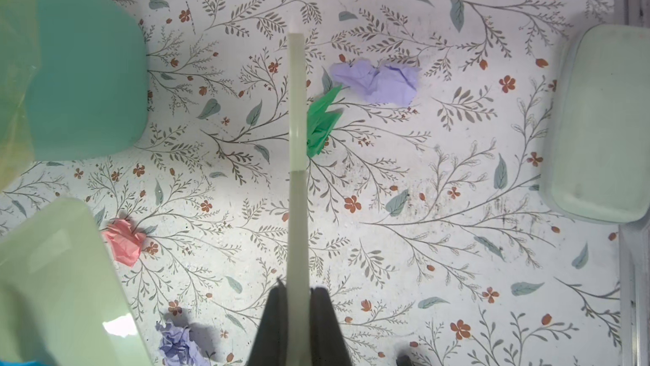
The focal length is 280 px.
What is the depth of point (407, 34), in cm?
32.7
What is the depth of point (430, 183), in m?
0.311
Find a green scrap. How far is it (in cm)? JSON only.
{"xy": [321, 126], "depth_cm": 32.7}
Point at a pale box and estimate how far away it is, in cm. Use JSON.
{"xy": [611, 126], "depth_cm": 24.9}
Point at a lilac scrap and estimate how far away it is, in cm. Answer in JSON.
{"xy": [379, 80], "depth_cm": 31.3}
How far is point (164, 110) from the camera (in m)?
0.373
